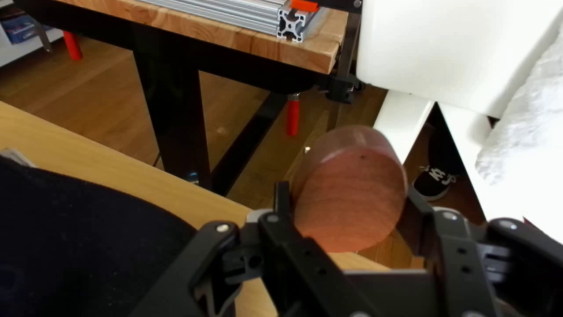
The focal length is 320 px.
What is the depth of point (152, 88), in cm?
65.2
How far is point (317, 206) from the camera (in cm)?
15.2
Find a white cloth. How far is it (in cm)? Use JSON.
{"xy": [527, 127], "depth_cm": 17.9}
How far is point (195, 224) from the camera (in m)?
0.219
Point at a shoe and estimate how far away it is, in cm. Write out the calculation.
Pixel: (433, 181)
Edge pixels: (421, 172), (445, 193)
Span in pixels = sqrt((445 - 421)**2 + (193 - 172)**2) = 32 px
Actual span ~ 12.6 cm
Distance = focal length * actual span / span in pixels = 320 * 12.6 / 32 = 126.0 cm
